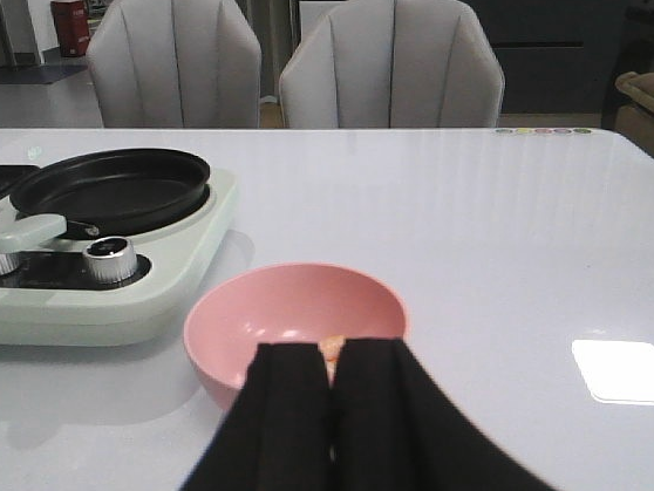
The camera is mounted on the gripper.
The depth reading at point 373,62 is 130.0 cm.
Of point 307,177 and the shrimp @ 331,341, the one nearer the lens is the shrimp @ 331,341.
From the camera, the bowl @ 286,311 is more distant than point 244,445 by 31.3 cm.
